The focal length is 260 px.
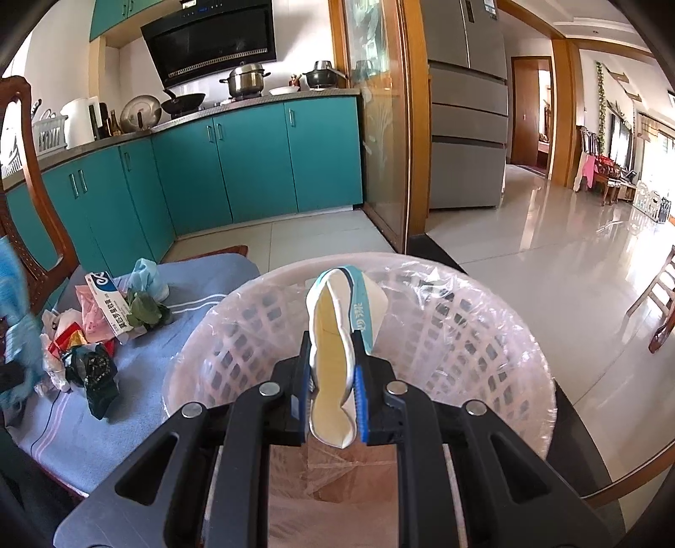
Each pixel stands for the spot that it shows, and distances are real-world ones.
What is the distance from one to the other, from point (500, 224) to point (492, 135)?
0.61m

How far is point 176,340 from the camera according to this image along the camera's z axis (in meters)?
0.24

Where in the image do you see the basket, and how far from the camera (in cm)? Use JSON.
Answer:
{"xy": [506, 337], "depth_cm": 17.6}

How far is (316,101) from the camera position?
4.038 ft

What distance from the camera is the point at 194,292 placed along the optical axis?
0.31m

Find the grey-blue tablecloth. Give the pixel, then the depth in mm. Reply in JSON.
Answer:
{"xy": [139, 371], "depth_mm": 205}

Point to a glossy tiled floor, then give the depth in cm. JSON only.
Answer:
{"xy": [549, 253], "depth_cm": 113.3}

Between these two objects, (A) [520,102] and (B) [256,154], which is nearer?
(B) [256,154]

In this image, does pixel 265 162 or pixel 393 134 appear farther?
pixel 265 162

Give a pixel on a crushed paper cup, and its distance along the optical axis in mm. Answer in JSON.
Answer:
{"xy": [338, 337], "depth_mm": 109}

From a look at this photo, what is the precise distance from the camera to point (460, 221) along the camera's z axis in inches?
57.87

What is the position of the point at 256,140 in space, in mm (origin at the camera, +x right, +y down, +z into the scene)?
(-439, -756, 1291)

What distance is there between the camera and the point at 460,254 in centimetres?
117.1

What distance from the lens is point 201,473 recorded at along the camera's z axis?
0.05 meters

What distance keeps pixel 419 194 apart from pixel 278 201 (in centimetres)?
84.1

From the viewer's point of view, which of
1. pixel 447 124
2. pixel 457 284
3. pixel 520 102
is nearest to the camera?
pixel 457 284

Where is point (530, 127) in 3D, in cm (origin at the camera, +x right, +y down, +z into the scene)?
(333.1, -248.1, 291.3)

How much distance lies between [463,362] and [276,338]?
0.19 m

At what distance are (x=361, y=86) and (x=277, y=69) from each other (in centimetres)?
74.0

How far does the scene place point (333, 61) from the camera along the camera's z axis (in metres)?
1.45

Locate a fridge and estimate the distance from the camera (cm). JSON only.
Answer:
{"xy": [464, 106], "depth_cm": 118.1}

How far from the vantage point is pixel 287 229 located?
1498mm
